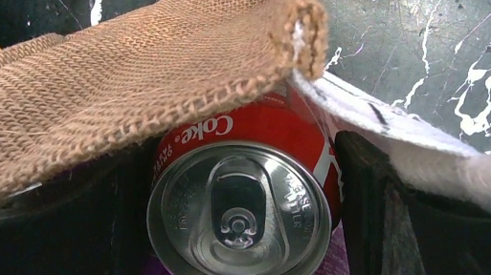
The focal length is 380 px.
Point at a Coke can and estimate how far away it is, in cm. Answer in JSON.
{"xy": [244, 208], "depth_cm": 10.7}
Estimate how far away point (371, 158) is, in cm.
10.9
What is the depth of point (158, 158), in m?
0.12
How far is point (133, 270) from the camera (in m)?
0.12
